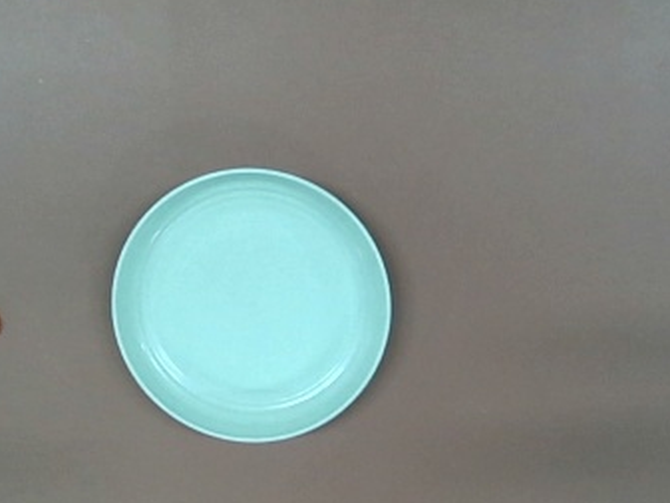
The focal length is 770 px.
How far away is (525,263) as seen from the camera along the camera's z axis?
560mm

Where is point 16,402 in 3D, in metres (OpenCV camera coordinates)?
(-0.246, 0.116, 0.578)

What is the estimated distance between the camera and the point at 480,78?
0.544 m

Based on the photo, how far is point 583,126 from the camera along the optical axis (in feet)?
1.795

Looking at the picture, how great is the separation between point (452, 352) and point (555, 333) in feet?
0.252

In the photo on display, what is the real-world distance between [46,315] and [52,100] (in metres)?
0.156

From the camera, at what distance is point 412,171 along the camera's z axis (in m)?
0.552

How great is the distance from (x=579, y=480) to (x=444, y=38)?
34.2 cm

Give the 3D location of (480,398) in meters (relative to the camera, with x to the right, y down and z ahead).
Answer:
(0.109, 0.111, 0.573)

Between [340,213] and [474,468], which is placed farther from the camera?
[474,468]

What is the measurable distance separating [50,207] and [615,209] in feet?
1.328

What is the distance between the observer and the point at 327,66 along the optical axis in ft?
1.784

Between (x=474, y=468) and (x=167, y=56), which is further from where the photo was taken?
(x=474, y=468)

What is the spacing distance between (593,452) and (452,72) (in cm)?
30.0

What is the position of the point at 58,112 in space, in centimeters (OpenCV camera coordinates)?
(-19.5, -9.8, 54.9)

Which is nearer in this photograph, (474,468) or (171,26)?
(171,26)

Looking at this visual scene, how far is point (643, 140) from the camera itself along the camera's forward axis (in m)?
0.548

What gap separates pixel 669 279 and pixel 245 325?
0.309 meters

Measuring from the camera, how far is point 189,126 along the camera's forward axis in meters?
0.549

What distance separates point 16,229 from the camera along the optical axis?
561mm

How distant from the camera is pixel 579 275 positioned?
1.838 ft
